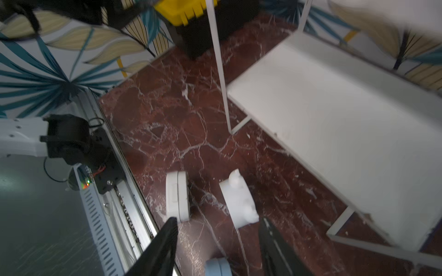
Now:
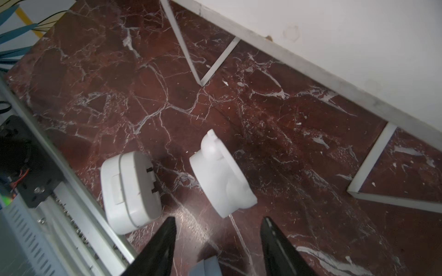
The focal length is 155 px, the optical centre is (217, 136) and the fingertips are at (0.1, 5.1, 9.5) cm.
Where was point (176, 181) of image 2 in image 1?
[203, 198]
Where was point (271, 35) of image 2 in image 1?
[277, 132]
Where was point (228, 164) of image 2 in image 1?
[246, 193]
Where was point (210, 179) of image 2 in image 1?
[233, 201]
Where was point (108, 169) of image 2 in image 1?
[171, 179]
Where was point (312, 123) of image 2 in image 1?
[306, 177]
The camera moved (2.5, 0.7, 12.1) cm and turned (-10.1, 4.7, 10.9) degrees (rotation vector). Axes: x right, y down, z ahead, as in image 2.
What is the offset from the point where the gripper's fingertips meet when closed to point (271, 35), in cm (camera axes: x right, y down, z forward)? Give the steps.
Same point in image 1: (277, 132)
Lens distortion: small
With the camera's turn undone = (277, 132) rotated by (10.1, -4.7, -10.9) degrees = (260, 95)
Disparity in y = 95 - 35 = 60 px
Pixels from centre = 95 - 136 = -41 px
Depth = (focal length · move down - pixels from centre · move ahead) / disparity = (155 · 0.7 - (-41) · 12.1) / 60 = (108.5 - (-496.1)) / 60 = 604.6 / 60 = 10.1 cm
Right of the camera ≈ 3.6 cm
Down from the camera ≈ -6.1 cm
From the fingertips = (right, down, depth) - fingertips = (3.6, -6.1, 10.1) - (0.1, 5.1, 9.5) = (3.5, -11.2, 0.6) cm
Between the fingers? no
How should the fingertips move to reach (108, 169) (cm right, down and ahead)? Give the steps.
Same point in image 1: (171, 179)
Lens distortion: small
With the camera's turn undone = (171, 179) rotated by (10.1, -4.7, -10.9) degrees = (165, 160)
Disparity in x = 165 - 108 = 57 px
Pixels from centre = 165 - 217 = -52 px
Depth = (focal length · move right - pixels from centre · move ahead) / disparity = (155 · 2.5 - (-52) · 12.1) / 57 = (387.5 - (-629.2)) / 57 = 1016.7 / 57 = 17.8 cm
Right of the camera ≈ -12.4 cm
Down from the camera ≈ 3.6 cm
From the fingertips = (right, down, depth) - fingertips = (-12.4, 3.6, 17.8) - (0.1, 5.1, 9.5) = (-12.5, -1.5, 8.3) cm
Between the fingers? no
